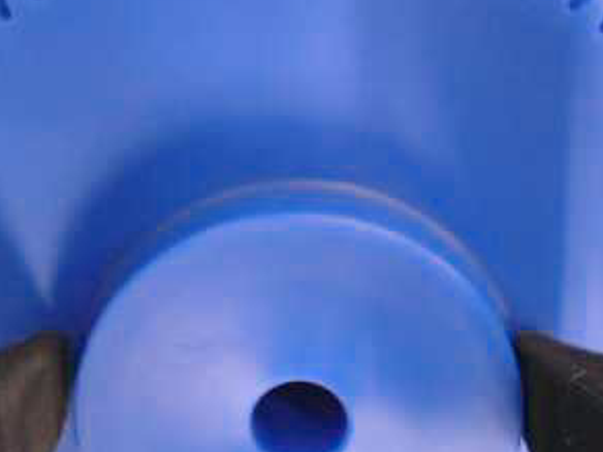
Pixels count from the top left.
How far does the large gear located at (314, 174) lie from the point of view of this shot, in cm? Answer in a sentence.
The estimated depth of the large gear located at (314, 174) from the camera is 16.2 cm.
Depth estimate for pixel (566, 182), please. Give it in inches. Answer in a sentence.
Pixel (566, 182) sits 6.4 in from the camera.
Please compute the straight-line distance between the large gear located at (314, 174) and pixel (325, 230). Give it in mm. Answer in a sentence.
In the real scene, the large gear located at (314, 174) and pixel (325, 230) are separated by 9 mm, point to point.
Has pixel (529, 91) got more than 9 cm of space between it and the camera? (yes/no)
Yes.
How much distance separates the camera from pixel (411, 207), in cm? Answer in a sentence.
Relative to the camera, pixel (411, 207) sits at a depth of 16.3 cm.
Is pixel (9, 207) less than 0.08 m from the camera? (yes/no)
No.
